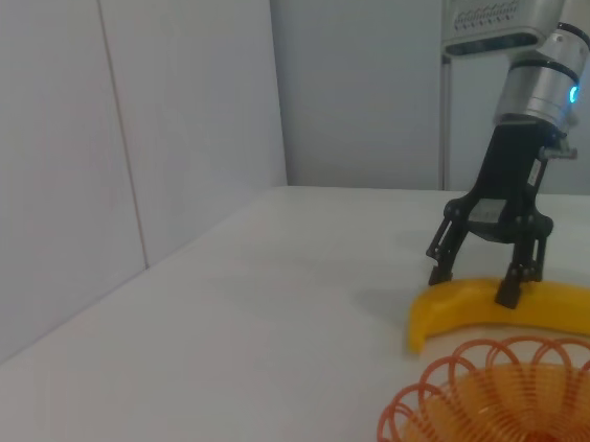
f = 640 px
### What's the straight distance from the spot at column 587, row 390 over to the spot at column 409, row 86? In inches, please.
roughly 21.3 inches

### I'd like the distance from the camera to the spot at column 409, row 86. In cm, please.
84.4 centimetres, roughly.

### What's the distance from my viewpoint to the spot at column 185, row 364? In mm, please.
Maybe 492 millimetres.

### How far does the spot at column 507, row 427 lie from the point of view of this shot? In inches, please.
Depth: 14.4 inches.

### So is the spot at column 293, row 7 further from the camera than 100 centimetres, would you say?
nope

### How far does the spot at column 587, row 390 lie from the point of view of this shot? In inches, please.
About 14.9 inches from the camera.

